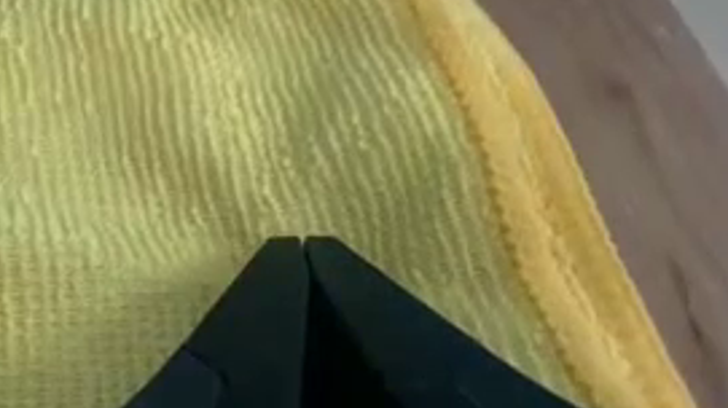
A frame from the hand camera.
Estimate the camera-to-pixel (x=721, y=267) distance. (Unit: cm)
12.1 cm, roughly.
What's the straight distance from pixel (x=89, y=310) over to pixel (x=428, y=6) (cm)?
About 6.5 cm, straight-line.
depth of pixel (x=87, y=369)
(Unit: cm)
10.1 cm, roughly.
